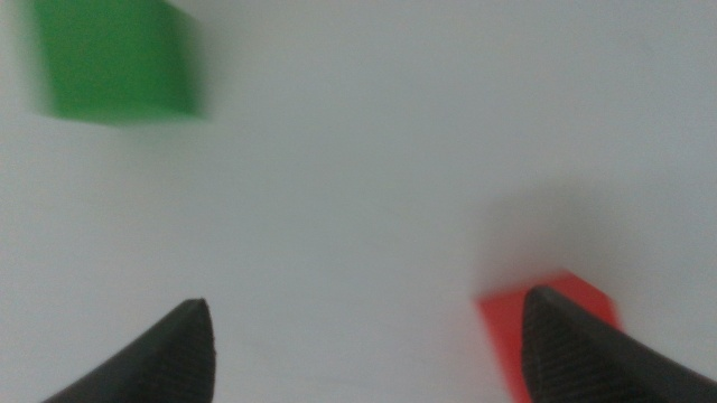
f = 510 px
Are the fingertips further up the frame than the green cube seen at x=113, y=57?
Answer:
no
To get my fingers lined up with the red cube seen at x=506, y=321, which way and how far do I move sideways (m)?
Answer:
right 0.064m
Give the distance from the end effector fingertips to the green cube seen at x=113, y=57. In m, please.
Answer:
0.157m
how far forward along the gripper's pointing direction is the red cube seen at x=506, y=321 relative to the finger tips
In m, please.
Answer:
0.098m
